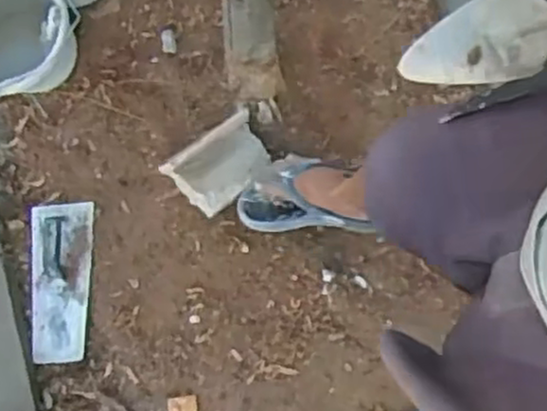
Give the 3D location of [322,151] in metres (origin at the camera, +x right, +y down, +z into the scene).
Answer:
(0.096, -0.106, 1.477)

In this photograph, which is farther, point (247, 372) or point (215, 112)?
point (215, 112)

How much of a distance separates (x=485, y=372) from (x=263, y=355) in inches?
26.43

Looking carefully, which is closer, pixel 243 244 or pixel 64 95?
pixel 243 244

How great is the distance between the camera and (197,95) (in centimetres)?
149.6

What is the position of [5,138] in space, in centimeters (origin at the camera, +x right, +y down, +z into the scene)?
(-53.6, -13.3, 149.2)

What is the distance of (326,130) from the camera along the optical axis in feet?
4.800

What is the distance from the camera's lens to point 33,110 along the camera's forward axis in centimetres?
151.5

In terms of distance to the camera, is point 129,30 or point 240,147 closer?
point 240,147

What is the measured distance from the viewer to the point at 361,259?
1.370 m

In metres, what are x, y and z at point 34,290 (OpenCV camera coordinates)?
(-0.441, 0.156, 1.377)

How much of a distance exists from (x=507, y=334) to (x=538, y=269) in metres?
0.139

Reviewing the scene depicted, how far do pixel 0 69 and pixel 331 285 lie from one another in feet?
2.479

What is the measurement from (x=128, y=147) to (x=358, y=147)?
0.450 m

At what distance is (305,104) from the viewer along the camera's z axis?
146.6 centimetres

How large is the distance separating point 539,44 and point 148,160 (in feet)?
2.905

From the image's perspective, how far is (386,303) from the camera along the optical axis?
4.429 feet

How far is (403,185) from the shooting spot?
0.780 m

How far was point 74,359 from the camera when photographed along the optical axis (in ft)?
4.387

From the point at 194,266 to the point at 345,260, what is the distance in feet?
0.913

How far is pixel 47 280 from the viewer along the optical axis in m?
1.379
